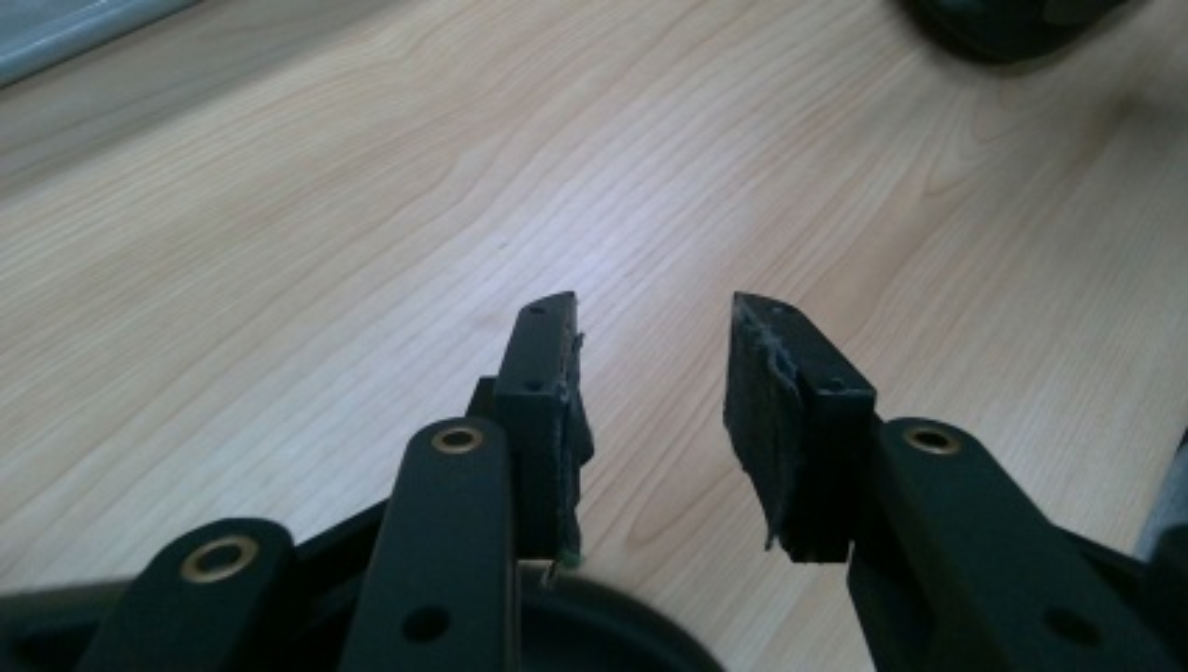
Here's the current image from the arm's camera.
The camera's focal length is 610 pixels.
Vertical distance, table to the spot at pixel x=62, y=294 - 0.0 inches
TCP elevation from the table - 2.9 inches
